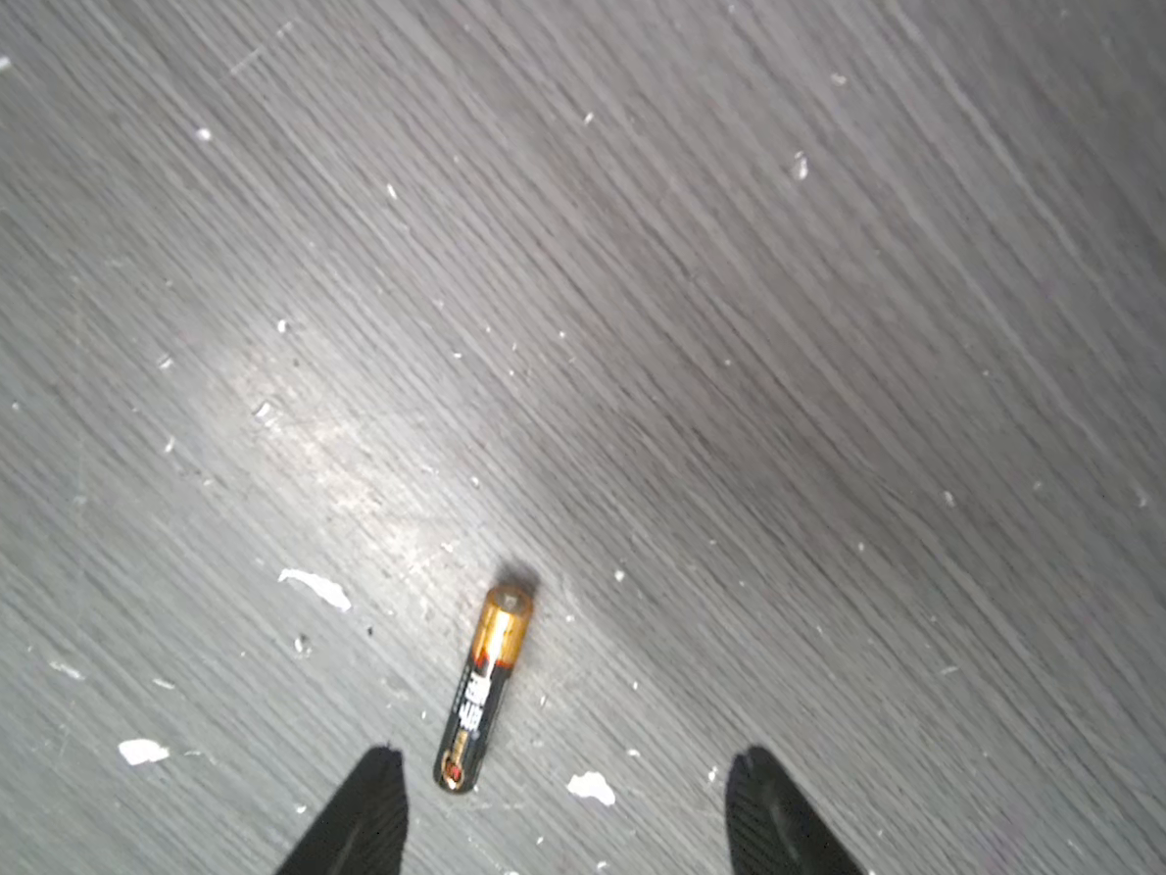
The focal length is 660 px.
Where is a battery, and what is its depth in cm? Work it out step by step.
Pixel: (506, 607)
Endpoints: (448, 789), (516, 586)
Span in pixels = √((516 − 448)² + (789 − 586)²) = 214 px
Actual span ≈ 4.4 cm
Depth = focal length × actual span ÷ span in pixels = 660 × 4.4 ÷ 214 = 13.6 cm
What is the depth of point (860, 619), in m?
0.14
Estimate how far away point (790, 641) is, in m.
0.14
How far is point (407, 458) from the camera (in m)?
0.14
